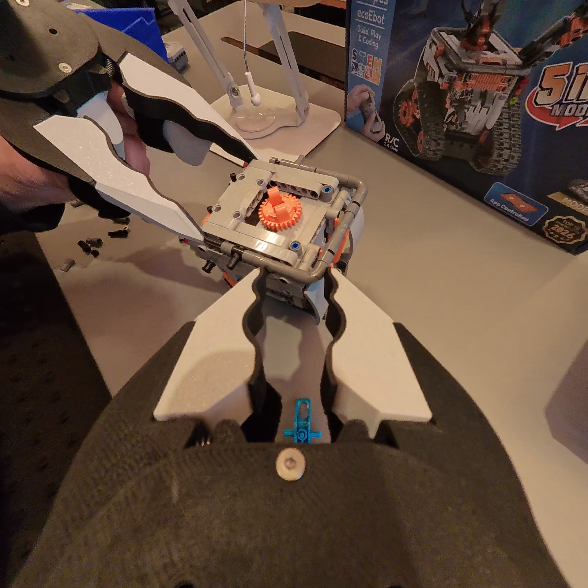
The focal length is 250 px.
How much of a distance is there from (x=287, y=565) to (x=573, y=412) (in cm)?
25.6

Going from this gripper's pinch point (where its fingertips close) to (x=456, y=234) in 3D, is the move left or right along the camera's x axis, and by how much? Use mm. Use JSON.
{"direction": "right", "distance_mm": 172}

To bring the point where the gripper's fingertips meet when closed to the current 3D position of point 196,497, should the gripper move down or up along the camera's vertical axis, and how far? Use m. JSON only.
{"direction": "down", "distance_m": 0.052}

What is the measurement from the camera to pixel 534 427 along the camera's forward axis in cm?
18.0

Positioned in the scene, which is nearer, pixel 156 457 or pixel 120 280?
pixel 156 457

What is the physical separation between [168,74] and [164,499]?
9.11 inches

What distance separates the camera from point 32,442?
19.4cm

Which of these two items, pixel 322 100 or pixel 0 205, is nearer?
pixel 0 205

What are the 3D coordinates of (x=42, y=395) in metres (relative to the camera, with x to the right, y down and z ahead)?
(-0.215, 0.087, 0.211)

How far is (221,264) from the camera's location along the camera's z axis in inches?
7.08

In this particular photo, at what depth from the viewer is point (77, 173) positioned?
5.36 inches

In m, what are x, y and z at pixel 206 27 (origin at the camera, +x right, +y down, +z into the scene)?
(-0.212, -0.645, 0.597)

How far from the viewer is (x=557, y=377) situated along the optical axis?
0.192m

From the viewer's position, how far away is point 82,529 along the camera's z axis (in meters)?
0.044

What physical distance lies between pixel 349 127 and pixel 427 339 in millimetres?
320

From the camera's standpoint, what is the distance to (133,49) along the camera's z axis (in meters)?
0.162

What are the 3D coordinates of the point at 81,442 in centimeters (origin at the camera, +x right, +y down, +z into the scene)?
(-16.5, 11.6, 19.1)

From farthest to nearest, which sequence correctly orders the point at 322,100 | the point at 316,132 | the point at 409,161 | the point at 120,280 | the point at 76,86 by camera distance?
1. the point at 322,100
2. the point at 316,132
3. the point at 409,161
4. the point at 120,280
5. the point at 76,86

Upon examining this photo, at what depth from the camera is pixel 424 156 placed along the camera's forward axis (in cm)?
29.4

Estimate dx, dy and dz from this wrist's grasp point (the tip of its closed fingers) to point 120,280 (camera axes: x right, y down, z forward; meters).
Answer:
(-0.200, -0.001, 0.130)

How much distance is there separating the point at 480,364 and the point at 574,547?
0.111 m

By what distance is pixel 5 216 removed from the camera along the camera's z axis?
0.210m

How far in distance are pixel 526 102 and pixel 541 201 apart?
87 millimetres

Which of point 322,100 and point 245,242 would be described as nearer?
point 245,242

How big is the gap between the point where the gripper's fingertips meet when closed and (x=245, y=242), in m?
0.035

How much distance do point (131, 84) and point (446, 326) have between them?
29.6 cm

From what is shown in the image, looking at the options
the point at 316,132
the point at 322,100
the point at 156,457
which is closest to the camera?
the point at 156,457
